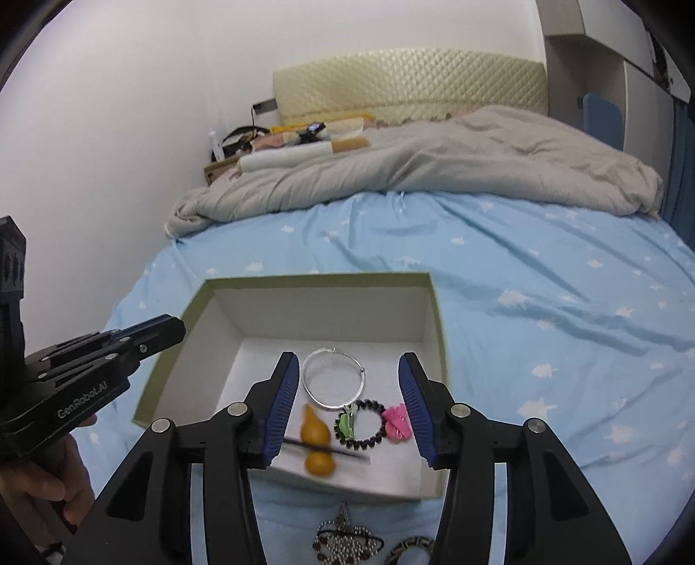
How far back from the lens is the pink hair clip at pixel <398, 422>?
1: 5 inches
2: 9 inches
2: 9 inches
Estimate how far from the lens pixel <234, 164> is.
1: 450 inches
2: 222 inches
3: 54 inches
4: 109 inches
3: 54 inches
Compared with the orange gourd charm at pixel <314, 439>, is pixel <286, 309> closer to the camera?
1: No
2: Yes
1: No
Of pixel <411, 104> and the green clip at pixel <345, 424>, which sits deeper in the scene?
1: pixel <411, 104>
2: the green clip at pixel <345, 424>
1: pixel <411, 104>
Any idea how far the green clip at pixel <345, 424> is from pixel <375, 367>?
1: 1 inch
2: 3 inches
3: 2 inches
2: 3 inches
